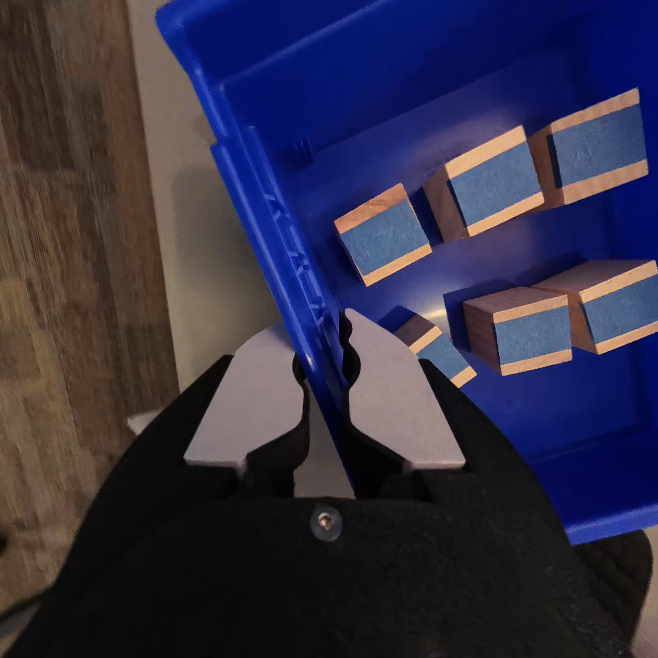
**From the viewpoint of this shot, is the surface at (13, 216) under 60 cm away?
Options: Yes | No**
No

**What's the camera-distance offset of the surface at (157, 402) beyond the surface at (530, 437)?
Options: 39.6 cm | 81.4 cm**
81.4 cm

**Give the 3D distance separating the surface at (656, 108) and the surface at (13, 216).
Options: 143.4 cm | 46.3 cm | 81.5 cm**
143.4 cm

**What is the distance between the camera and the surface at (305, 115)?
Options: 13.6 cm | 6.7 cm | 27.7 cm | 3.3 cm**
13.6 cm

